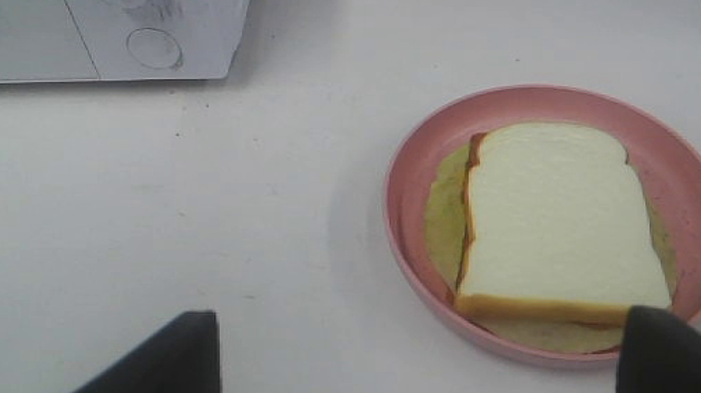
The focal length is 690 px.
What side-to-side motion aligns the claw with the sandwich located at (x=568, y=228)? I need it in millimeters.
Answer: Probably 87 millimeters to the right.
From the wrist camera, does the pink plate located at (x=693, y=171) show up left or right of the gripper?
Answer: Right, judging by the image.
